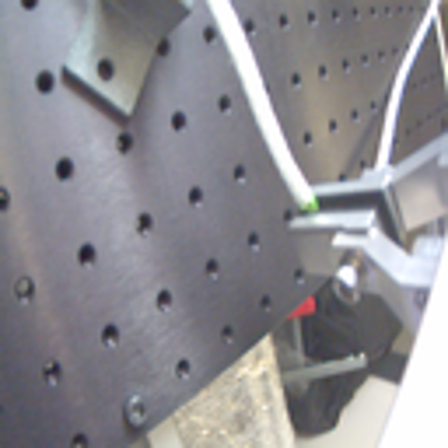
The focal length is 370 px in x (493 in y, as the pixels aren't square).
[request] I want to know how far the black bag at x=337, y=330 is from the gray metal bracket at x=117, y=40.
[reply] Around 978 millimeters.
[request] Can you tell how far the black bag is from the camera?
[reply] Somewhere near 999 millimeters.
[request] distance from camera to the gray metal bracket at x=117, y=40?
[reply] Approximately 130 millimeters.
